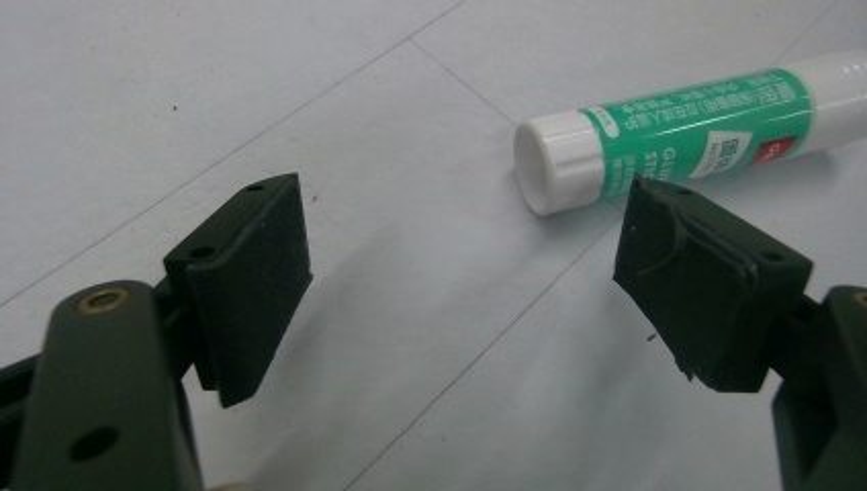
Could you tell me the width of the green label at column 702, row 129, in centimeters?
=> 2.2 centimeters
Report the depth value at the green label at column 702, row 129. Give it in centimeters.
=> 10.7 centimeters
